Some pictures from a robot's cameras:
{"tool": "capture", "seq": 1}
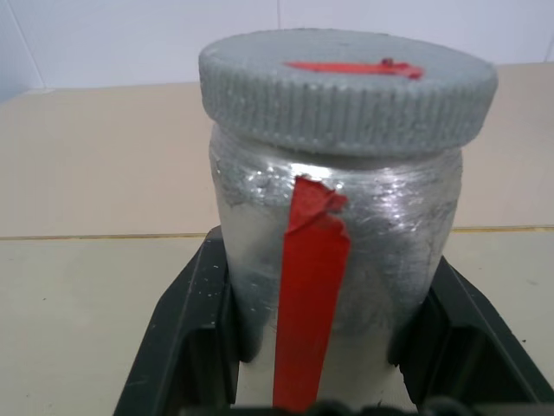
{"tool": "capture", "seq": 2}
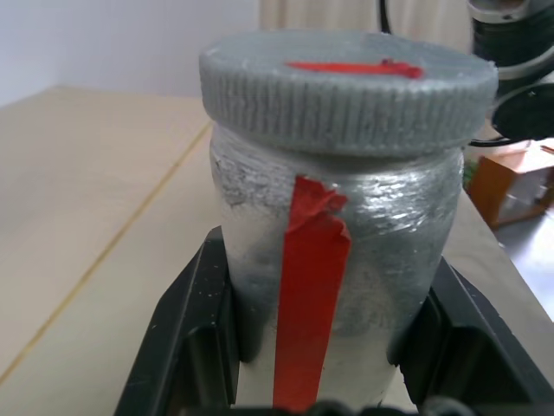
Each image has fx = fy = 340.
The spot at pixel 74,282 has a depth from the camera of 26.2 cm.
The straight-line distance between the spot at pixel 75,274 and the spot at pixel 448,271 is 28.1 cm.
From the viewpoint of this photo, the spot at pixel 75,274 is 26.8 cm away.
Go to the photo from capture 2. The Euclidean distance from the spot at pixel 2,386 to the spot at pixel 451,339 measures 24.8 cm.
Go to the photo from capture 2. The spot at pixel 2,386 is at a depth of 19.6 cm.
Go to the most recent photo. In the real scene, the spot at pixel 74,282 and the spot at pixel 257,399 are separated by 23.9 cm, point to point.
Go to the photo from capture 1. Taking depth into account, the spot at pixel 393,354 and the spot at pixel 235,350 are 3.2 cm apart.
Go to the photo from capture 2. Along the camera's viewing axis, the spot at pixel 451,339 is 6.0 cm out.
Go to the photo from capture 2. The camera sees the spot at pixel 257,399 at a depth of 7.9 cm.
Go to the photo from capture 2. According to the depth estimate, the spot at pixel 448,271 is 7.1 cm from the camera.
